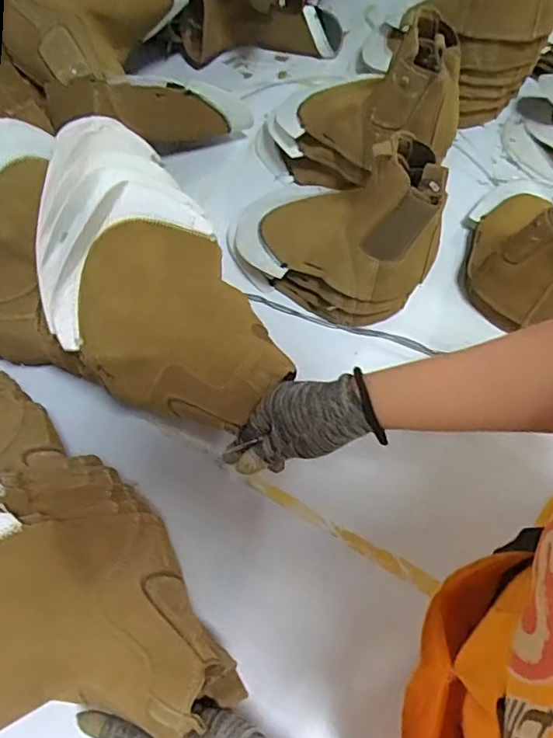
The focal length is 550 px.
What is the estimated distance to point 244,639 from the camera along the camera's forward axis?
0.528 meters

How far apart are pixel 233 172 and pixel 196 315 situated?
1.226ft

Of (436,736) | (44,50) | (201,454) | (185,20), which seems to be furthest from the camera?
(185,20)

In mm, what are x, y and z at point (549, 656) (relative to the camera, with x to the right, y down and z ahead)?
(127, 133, 254)

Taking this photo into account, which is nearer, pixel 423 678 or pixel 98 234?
pixel 423 678

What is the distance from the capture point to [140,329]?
0.491 metres

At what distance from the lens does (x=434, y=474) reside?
59.8 centimetres

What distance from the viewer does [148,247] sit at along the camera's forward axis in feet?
1.656

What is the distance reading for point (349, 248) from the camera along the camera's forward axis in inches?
23.11

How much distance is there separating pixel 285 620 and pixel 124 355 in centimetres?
30.0

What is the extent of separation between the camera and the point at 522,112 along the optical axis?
2.812 ft

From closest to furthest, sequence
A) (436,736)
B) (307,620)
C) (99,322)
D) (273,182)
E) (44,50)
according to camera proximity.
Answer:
1. (436,736)
2. (99,322)
3. (307,620)
4. (44,50)
5. (273,182)

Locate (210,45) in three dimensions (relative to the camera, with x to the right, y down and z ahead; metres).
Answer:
(-0.110, -0.534, 0.903)

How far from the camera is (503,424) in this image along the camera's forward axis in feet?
1.303

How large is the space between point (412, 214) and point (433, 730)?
1.393 ft

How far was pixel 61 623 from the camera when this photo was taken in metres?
0.400

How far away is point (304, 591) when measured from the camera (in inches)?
21.52

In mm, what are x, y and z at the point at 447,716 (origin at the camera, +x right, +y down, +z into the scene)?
(117, 238, 375)

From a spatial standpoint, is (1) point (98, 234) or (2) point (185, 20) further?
(2) point (185, 20)

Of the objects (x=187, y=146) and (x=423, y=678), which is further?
(x=187, y=146)

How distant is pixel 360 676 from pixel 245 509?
19.1 cm

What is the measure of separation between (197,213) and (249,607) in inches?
15.52

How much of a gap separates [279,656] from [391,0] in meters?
1.085
